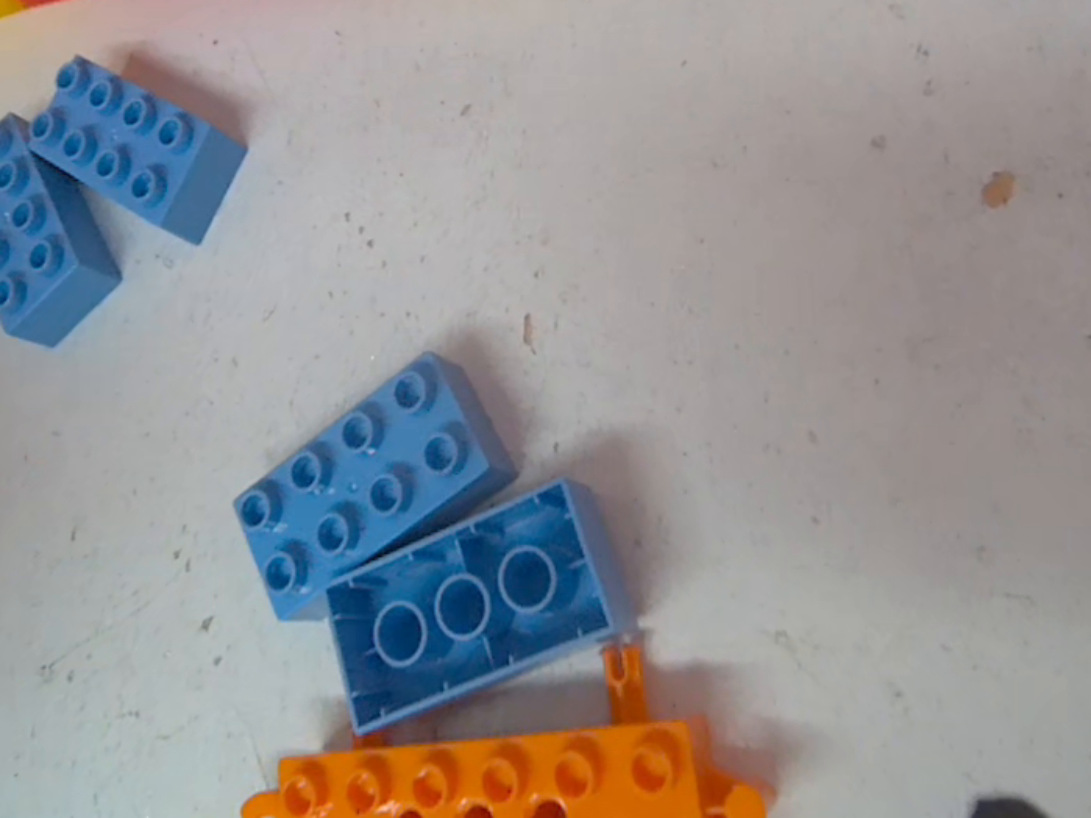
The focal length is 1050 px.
Width-wise, the blue lego at x=409, y=462 comes in at 3 centimetres.
The blue lego at x=409, y=462 appears at a camera distance of 25 centimetres.
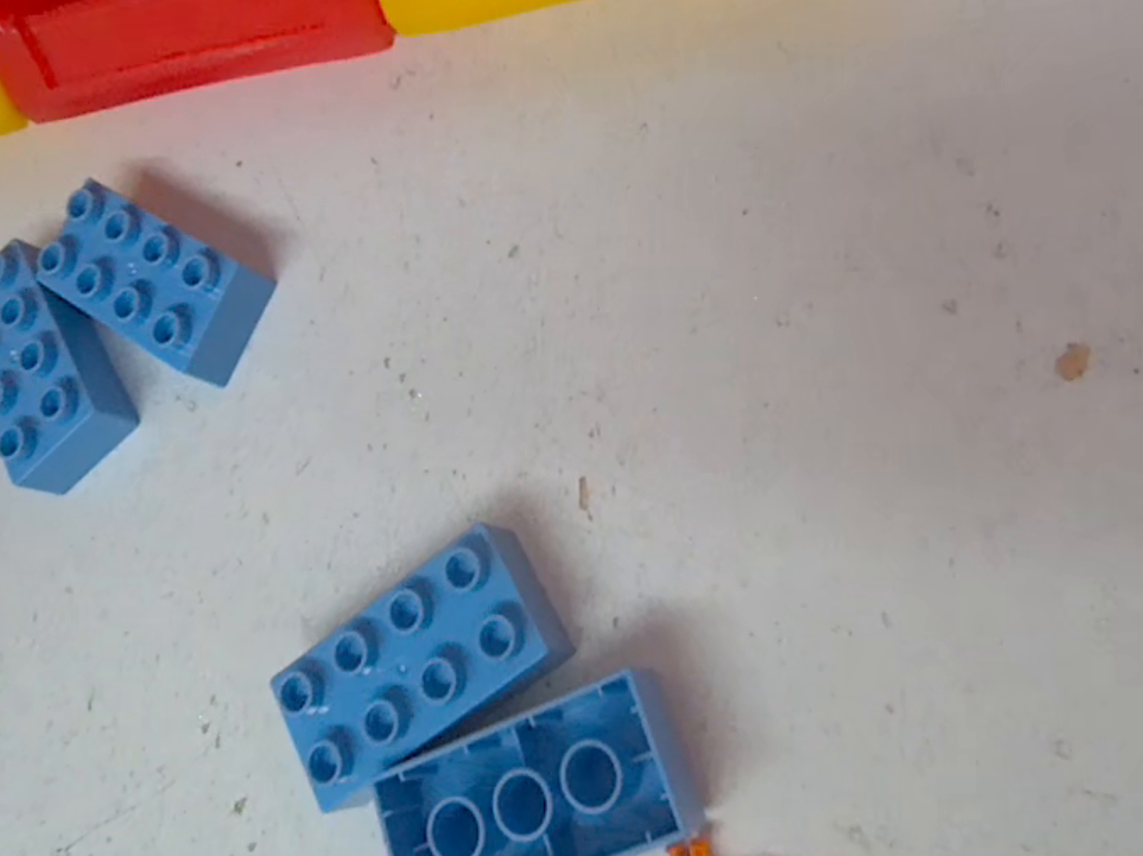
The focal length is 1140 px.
Width-wise, the blue brick at x=460, y=635 comes in at 3 centimetres.
The blue brick at x=460, y=635 appears at a camera distance of 25 centimetres.
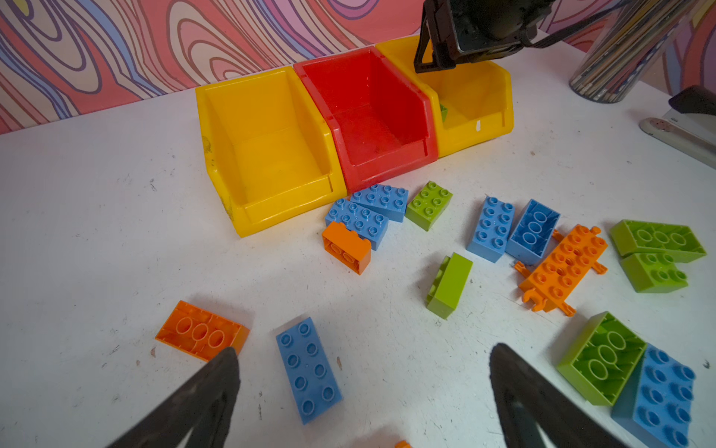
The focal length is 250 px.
The orange lego at x=197, y=332 appears at a camera distance of 21 centimetres.
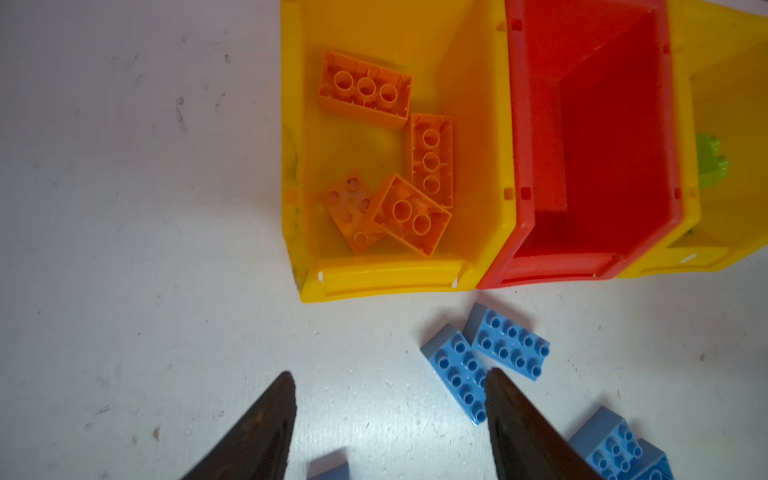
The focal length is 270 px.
The blue brick at x=446, y=351 appears at a camera distance of 20 centimetres.
